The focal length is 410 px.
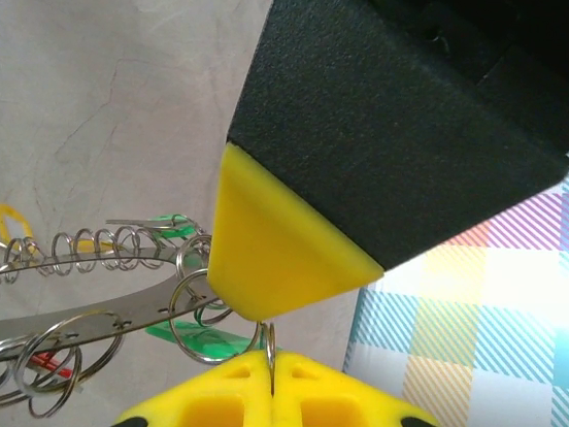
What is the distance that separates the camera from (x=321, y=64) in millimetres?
67

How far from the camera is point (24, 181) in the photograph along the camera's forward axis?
25.3 cm

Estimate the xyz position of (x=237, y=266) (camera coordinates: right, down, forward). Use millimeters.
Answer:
(-10, 11, 82)

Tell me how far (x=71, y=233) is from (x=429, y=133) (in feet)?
0.902

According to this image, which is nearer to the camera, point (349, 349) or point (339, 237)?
point (339, 237)

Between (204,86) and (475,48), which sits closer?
(475,48)

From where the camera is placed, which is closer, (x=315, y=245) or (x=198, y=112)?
(x=315, y=245)

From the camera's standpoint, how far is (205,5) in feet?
1.244

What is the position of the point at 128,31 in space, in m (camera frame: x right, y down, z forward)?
(-0.123, -0.143, 0.314)

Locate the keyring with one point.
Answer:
(96,319)

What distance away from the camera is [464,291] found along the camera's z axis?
60.0 centimetres

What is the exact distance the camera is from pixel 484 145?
0.065m

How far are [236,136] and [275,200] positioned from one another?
0.043 feet

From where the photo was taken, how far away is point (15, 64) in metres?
0.250

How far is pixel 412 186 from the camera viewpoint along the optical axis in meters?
0.066

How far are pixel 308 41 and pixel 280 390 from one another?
6.0 centimetres

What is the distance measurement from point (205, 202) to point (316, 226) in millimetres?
322

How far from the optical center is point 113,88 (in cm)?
30.4
